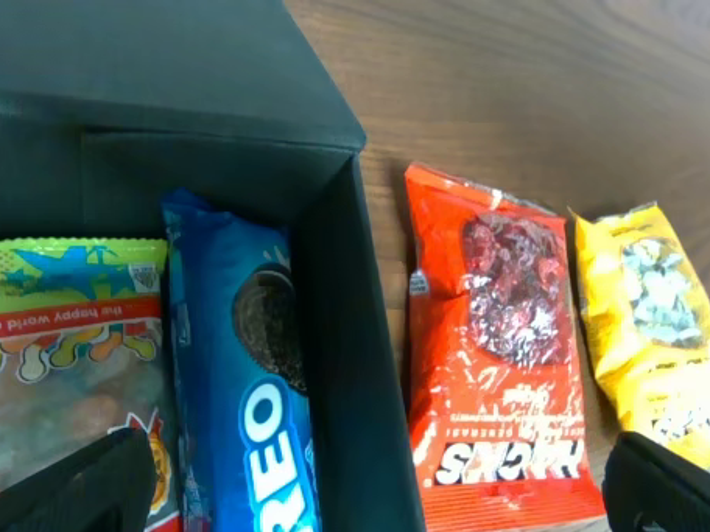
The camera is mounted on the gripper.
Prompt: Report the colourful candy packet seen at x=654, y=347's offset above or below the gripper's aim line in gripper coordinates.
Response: 8.8 cm down

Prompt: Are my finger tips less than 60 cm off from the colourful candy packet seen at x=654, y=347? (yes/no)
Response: yes

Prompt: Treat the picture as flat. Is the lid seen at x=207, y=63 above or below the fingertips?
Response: above

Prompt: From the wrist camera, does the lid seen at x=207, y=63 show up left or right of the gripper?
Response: left

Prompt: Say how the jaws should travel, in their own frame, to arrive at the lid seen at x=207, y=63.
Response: 5.1 cm left, then 6.4 cm up, then 9.9 cm forward

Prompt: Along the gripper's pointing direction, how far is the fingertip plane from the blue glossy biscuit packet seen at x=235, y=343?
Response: ~6.5 cm

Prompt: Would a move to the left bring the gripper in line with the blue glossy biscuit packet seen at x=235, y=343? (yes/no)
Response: yes

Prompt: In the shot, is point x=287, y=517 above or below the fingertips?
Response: below

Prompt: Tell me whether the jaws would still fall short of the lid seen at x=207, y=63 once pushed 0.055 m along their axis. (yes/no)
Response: yes

